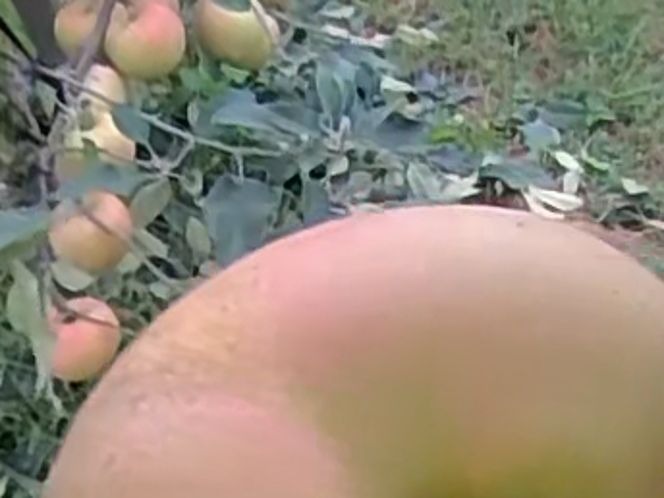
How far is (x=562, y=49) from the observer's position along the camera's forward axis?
2069mm

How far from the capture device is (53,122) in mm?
1115

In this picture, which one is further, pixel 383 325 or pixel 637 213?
pixel 637 213

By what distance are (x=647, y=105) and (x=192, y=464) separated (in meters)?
1.93

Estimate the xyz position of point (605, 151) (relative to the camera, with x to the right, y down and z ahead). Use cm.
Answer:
(45.8, -16.4, 183.0)

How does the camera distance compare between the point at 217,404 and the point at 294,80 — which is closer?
the point at 217,404

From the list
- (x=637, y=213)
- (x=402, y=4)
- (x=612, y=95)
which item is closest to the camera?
(x=637, y=213)

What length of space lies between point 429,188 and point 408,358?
1.56 m

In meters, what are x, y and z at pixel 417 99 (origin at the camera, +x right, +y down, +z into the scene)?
(0.152, -0.265, 1.958)

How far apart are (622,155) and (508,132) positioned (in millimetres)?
199

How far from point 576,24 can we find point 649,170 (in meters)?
0.46

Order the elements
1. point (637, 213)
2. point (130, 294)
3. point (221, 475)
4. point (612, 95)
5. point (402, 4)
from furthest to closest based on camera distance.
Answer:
1. point (402, 4)
2. point (612, 95)
3. point (637, 213)
4. point (130, 294)
5. point (221, 475)

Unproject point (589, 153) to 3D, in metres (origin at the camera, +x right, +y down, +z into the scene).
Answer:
(0.429, -0.159, 1.822)

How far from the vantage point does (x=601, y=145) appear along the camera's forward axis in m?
1.84

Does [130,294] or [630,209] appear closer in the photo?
[130,294]

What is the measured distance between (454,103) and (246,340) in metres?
1.91

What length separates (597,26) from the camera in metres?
2.11

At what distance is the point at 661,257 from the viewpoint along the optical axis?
1.58 m

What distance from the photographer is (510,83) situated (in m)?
2.01

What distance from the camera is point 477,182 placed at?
5.594 ft

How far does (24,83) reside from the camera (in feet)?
3.70

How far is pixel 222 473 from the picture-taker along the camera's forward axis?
0.10m
